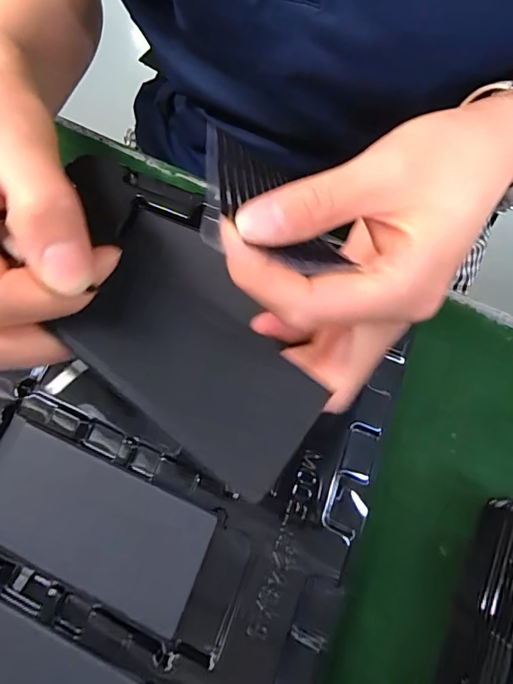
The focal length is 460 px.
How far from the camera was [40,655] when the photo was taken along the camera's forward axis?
22.3cm

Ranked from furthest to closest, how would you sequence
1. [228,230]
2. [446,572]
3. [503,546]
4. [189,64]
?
[189,64], [446,572], [503,546], [228,230]

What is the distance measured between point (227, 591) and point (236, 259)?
0.144m

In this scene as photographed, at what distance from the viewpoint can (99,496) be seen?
0.772 feet

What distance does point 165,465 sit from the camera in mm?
237

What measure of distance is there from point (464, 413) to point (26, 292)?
215mm

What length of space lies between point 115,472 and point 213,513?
49 millimetres

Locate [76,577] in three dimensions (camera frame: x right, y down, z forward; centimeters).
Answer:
(-7.7, 9.5, 23.0)

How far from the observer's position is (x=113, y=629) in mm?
224

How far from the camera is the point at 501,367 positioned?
0.259m

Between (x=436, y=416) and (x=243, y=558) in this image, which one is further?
(x=436, y=416)

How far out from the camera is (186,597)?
0.224 meters

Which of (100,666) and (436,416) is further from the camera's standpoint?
(436,416)

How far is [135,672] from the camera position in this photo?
0.722 feet

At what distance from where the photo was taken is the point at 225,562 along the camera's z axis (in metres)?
0.225

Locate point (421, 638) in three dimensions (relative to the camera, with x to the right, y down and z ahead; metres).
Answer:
(0.070, 0.119, 0.233)

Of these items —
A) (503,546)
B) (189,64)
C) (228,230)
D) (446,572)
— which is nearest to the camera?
(228,230)

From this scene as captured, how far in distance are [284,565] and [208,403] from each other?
0.092m

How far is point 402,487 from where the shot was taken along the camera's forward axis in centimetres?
24.9

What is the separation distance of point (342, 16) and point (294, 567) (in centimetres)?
24.6

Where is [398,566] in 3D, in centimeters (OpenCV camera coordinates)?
(6.5, 9.5, 24.2)

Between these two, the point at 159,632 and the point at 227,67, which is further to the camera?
the point at 227,67
